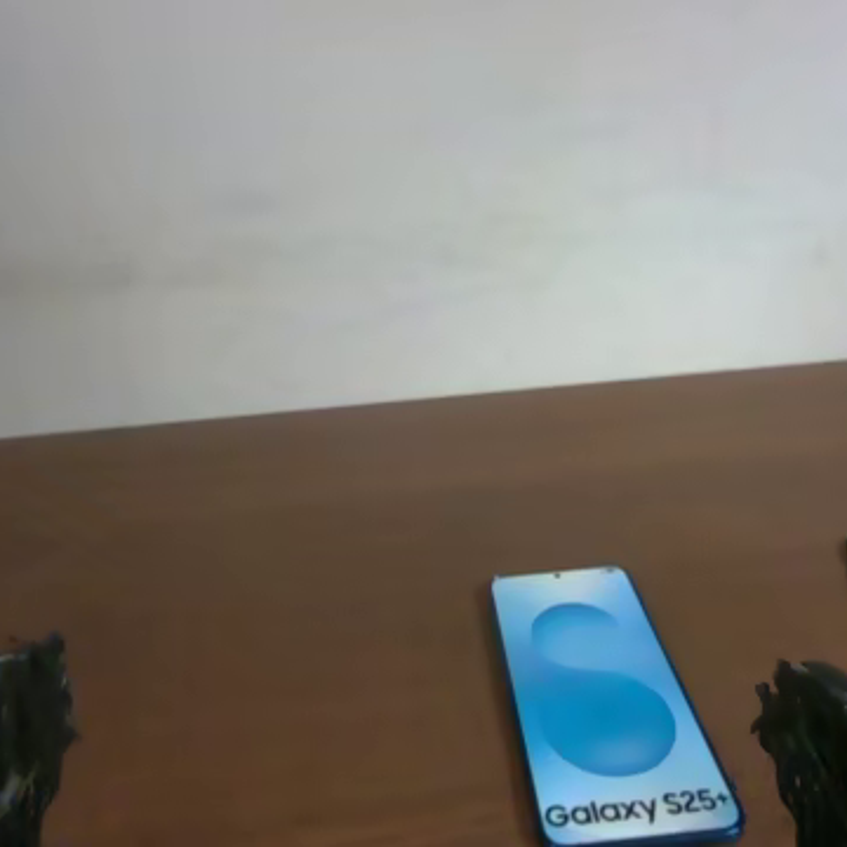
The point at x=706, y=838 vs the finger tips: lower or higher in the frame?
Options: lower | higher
lower

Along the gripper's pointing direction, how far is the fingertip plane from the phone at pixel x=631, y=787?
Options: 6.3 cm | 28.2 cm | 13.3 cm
13.3 cm

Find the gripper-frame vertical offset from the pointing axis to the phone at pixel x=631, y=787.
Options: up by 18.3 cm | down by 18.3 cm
down by 18.3 cm

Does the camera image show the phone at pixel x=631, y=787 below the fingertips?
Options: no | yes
yes

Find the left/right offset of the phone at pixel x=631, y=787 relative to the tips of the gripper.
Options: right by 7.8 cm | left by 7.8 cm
right by 7.8 cm

